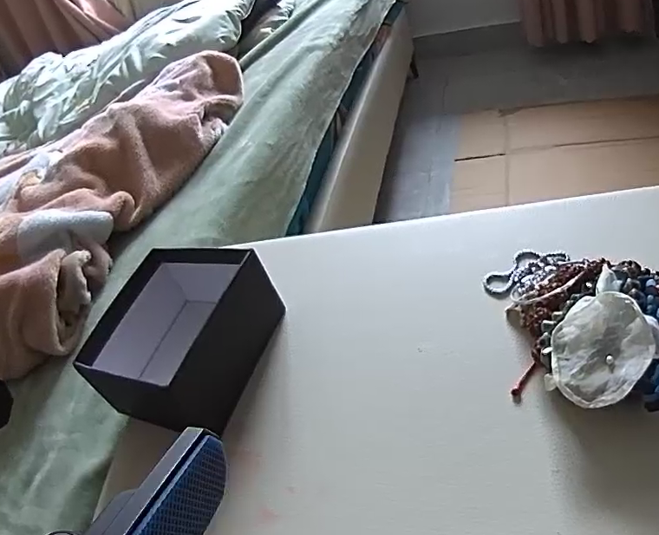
Operator: How far are the table near (439, 465) and the point at (426, 161) from each other? Reply in plain English.
Robot: From the table near (439, 465) to the point at (426, 161) it is 1.103 meters.
Operator: Distance from camera: which is greater, the point at (426, 161) or the point at (521, 417)? Reply in plain English.
Robot: When the point at (426, 161) and the point at (521, 417) are compared by camera distance, the farther is the point at (426, 161).
Operator: Hey, which is nearer the camera, the table near (439, 465) or the point at (394, 40)? Reply in plain English.
Robot: Of the table near (439, 465) and the point at (394, 40), the lower depth value goes to the table near (439, 465).
Operator: How far into the scene is the point at (190, 143), counting from the camera? Reply in plain English.
Robot: The point at (190, 143) is at a depth of 0.617 meters.
Operator: Can you estimate how far the point at (394, 40) is from the point at (604, 469)? Reply in plain English.
Robot: The point at (604, 469) and the point at (394, 40) are 1.343 meters apart.
Operator: What is the distance between the camera and the point at (442, 277)? Reply in plain English.
Robot: From the viewpoint of this photo, the point at (442, 277) is 0.353 meters away.
Operator: At what distance from the camera does the point at (228, 268) appear? Reply in plain English.
Robot: Seen from the camera, the point at (228, 268) lies at a depth of 0.373 meters.
Operator: Find the distance between the point at (604, 469) and the camera. Reply in plain English.
Robot: The distance between the lens and the point at (604, 469) is 0.216 meters.
